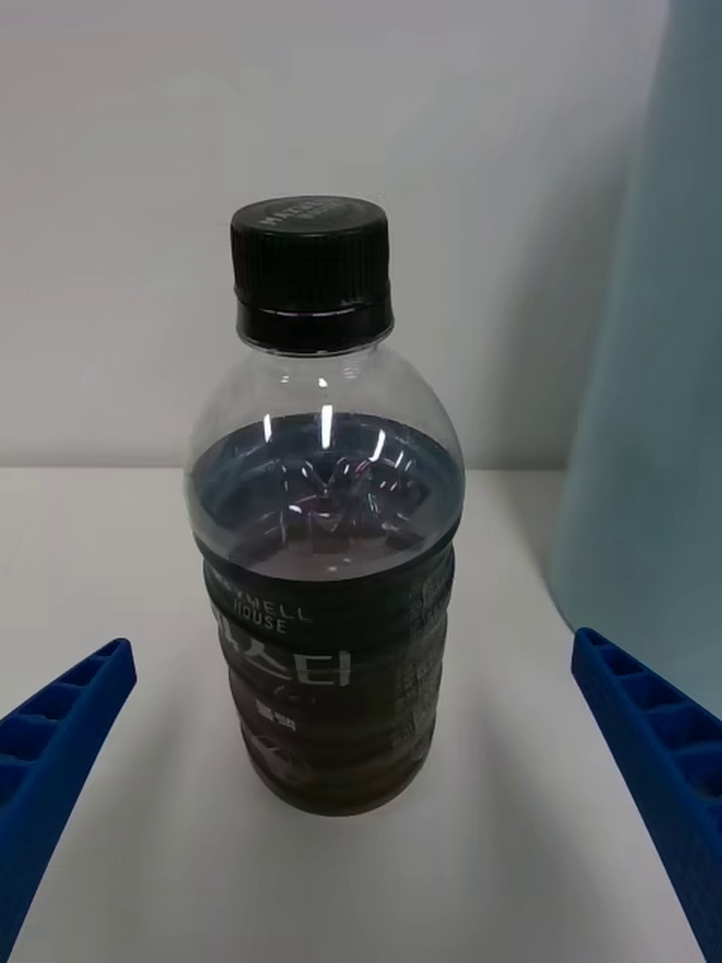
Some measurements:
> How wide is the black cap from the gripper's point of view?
29 mm
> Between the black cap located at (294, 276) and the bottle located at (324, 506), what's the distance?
44 mm
